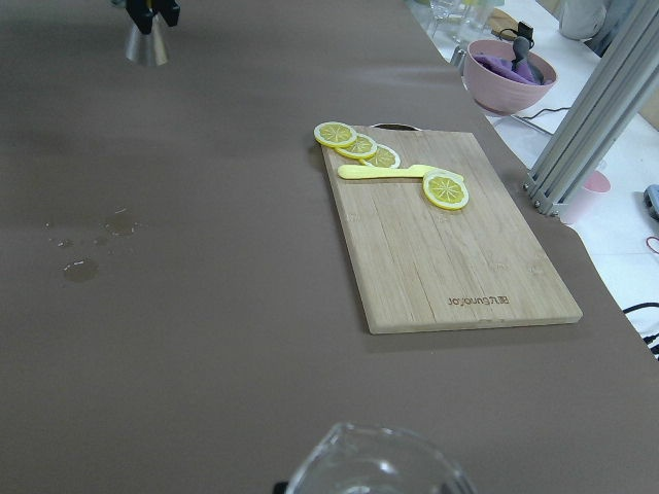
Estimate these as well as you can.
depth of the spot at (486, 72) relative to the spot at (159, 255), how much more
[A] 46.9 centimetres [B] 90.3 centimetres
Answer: A
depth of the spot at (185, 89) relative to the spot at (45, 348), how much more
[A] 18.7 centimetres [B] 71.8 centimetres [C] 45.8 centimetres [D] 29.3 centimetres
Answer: D
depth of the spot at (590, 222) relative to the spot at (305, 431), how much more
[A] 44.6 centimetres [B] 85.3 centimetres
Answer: A
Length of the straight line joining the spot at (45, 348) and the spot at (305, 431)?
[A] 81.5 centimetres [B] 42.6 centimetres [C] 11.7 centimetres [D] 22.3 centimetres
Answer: D
